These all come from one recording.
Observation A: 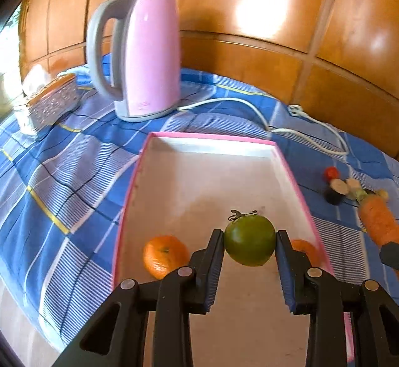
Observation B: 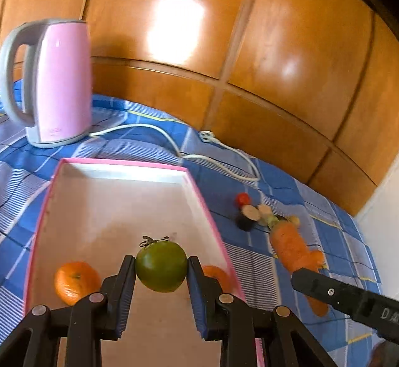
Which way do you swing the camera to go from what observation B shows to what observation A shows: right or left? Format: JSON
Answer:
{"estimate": "left"}
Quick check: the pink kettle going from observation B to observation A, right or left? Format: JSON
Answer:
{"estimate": "right"}
